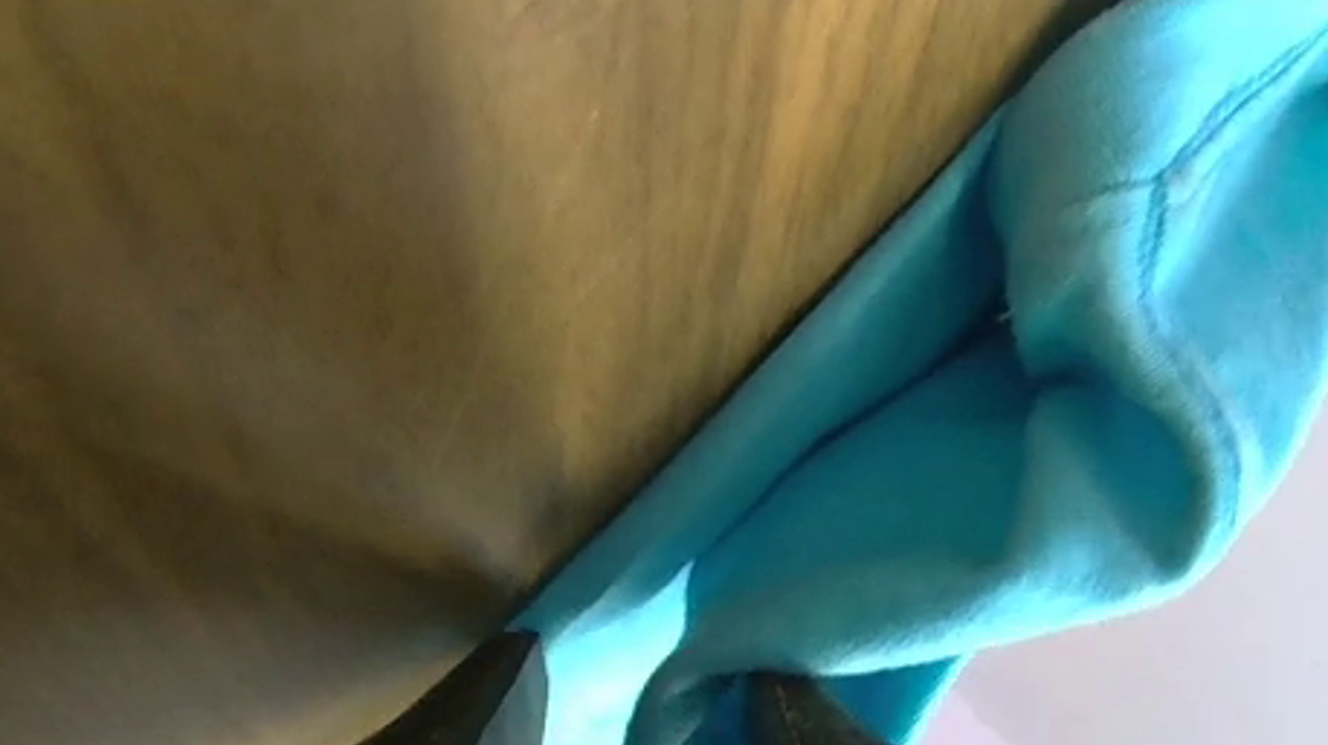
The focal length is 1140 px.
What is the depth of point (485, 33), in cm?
6.7
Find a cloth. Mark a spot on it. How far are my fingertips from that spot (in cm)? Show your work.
Where the fingertips would meet: pixel (641, 656), depth: about 14.9 cm
Cloth: pixel (1062, 384), depth: about 12.6 cm
Forward = object depth - fingertip depth = 12.6 - 14.9 = -2.3 cm
Right of the fingertips: about 4.8 cm
Down from the fingertips: about -3.3 cm
Straight-line distance = sqrt(forward^2 + right^2 + down^2) = sqrt((-2.3)^2 + 4.8^2 + (-3.3)^2) = 6.3 cm
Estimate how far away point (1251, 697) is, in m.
0.78
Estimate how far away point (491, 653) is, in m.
0.13
